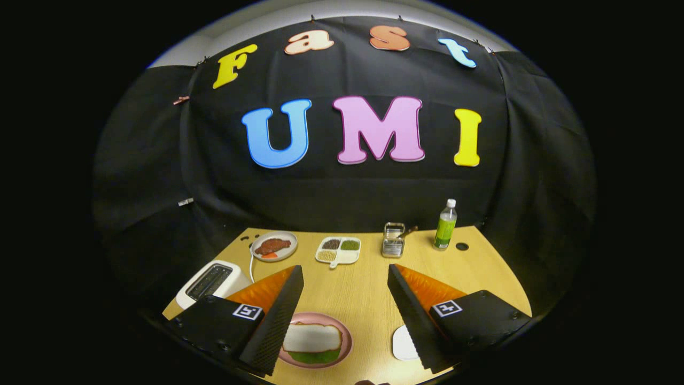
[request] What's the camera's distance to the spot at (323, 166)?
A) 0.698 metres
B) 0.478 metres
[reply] A
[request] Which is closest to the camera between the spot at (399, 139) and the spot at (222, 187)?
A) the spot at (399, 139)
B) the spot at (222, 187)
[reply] A
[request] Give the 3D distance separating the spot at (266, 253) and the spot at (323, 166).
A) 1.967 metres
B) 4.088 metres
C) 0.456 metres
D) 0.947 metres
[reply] C
